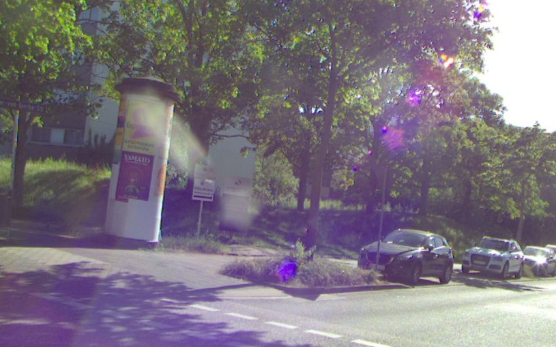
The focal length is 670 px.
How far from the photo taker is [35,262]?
40.7ft

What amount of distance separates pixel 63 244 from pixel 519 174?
21794 mm

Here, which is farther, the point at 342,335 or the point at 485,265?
the point at 485,265

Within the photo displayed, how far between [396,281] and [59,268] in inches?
447

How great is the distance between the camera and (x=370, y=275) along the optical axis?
57.2 feet

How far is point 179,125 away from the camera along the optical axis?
2894cm

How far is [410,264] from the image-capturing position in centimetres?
1895

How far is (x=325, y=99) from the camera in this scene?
16822 millimetres

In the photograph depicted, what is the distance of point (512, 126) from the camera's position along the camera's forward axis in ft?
157

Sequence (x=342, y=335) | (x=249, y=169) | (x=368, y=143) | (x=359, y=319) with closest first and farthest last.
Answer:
(x=342, y=335), (x=359, y=319), (x=368, y=143), (x=249, y=169)

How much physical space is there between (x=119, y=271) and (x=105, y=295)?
2125 millimetres

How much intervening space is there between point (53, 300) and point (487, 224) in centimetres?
5379

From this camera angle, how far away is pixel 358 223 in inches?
1549

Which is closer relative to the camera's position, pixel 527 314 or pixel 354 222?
pixel 527 314

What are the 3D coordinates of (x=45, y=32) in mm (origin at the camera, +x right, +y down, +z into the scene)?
(-4796, -2798, 14478)

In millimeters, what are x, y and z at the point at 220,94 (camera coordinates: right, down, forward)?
(-1271, -1699, 15443)

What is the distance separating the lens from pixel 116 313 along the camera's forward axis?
8946mm

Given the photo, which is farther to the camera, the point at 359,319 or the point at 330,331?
the point at 359,319

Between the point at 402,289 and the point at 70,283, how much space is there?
960 centimetres

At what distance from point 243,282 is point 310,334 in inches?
212

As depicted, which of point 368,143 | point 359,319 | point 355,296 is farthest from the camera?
point 368,143

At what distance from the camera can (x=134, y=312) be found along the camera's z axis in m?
9.05

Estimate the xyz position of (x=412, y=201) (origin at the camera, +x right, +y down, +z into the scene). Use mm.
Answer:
(12399, 2501, 61290)
